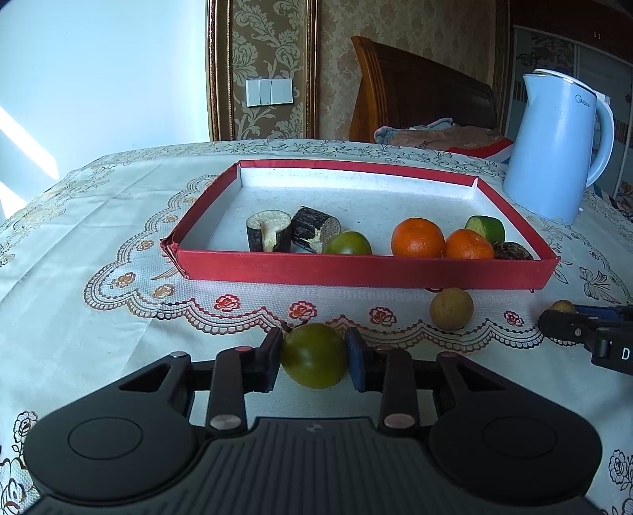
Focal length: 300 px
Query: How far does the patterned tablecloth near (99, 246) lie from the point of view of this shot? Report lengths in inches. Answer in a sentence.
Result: From the lens, the patterned tablecloth near (99, 246) is about 9.9 inches away.
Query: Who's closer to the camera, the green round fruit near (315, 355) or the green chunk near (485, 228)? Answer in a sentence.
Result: Looking at the green round fruit near (315, 355) and the green chunk near (485, 228), the camera sits closer to the green round fruit.
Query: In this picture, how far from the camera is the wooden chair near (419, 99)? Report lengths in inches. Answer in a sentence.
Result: The wooden chair near (419, 99) appears at a camera distance of 49.7 inches.
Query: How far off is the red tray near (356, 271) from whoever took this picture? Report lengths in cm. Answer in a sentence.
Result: The estimated depth of the red tray near (356, 271) from the camera is 20.1 centimetres.
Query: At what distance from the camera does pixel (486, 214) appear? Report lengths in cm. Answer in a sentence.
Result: From where the picture was taken, pixel (486, 214) is about 31.8 centimetres away.
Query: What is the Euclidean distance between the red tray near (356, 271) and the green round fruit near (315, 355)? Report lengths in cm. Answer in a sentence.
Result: Between the red tray near (356, 271) and the green round fruit near (315, 355), the distance is 8.6 centimetres.
